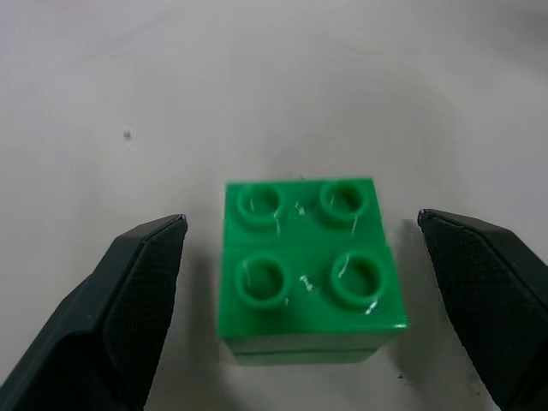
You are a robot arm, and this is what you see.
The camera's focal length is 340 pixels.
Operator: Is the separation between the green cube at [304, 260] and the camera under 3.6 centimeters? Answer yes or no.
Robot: no
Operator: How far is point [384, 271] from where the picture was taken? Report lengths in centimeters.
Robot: Roughly 6.6 centimeters.
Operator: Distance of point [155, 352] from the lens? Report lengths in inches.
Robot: Roughly 2.9 inches from the viewpoint.
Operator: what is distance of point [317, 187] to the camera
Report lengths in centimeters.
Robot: Estimated at 8.0 centimeters.
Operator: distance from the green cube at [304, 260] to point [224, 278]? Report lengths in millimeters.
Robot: That's roughly 17 millimeters.
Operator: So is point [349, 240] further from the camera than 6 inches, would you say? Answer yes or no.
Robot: no
